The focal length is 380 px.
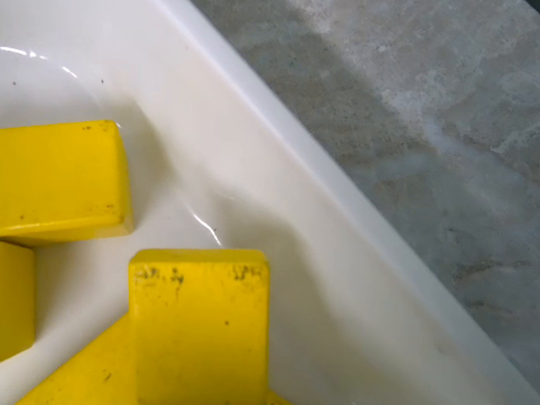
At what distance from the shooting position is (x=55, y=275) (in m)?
0.116

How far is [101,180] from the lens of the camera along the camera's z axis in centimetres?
10.4

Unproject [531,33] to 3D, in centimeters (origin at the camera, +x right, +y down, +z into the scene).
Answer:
(11.6, -7.2, 20.8)

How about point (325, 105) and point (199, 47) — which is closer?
point (199, 47)

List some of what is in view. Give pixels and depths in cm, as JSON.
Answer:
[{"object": "yellow bar", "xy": [201, 332], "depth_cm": 7.8}]

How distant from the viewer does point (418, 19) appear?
18.9cm

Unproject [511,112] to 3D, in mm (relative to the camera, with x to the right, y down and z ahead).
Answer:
(101, -36, 193)

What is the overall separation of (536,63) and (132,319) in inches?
8.26

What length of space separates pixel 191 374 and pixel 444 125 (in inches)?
5.84

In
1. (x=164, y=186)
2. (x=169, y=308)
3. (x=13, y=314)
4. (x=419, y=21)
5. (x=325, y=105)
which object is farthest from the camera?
(x=419, y=21)

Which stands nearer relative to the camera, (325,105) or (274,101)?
(274,101)

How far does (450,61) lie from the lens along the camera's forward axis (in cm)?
18.9

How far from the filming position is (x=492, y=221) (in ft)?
0.582

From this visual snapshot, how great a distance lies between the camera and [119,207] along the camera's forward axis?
0.104 m

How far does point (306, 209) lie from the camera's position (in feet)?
0.321

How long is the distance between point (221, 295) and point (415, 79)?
5.53 inches

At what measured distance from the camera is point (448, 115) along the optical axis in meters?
0.182
